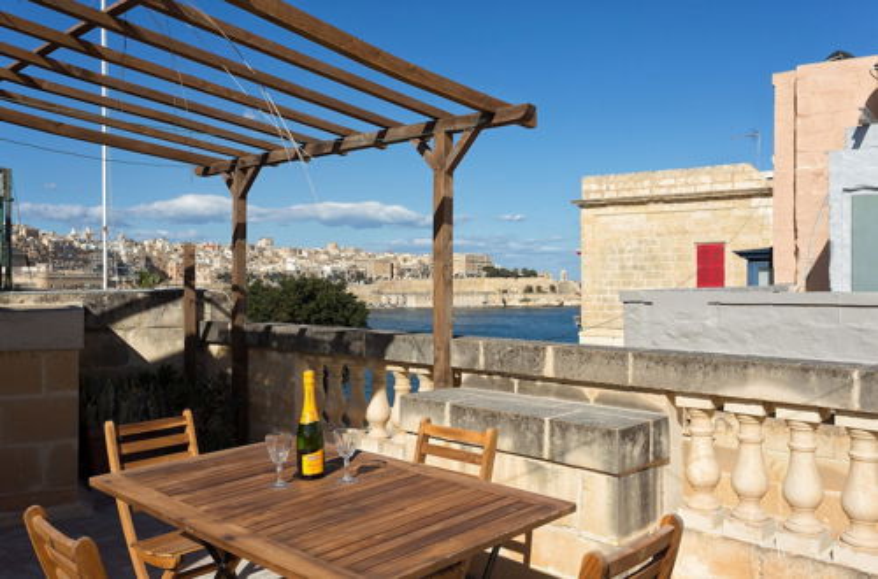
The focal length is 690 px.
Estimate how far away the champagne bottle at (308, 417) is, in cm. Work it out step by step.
Edges: (307, 369), (312, 478)
True size ≈ 39.1 cm
Size in pixels = √((312 - 307)² + (478 - 369)²) = 109 px
Depth = focal length · true size / size in pixels = 690 · 39.1 / 109 = 247.5 cm
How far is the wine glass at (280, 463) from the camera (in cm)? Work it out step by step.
Edges: (274, 432), (286, 486)
True size ≈ 19.1 cm
Size in pixels = √((286 - 274)² + (486 - 432)²) = 55 px
Depth = focal length · true size / size in pixels = 690 · 19.1 / 55 = 239.6 cm
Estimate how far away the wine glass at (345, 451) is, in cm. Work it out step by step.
Edges: (347, 427), (347, 483)
True size ≈ 20.0 cm
Size in pixels = 483 - 427 = 56 px
Depth = focal length · true size / size in pixels = 690 · 20.0 / 56 = 246.4 cm
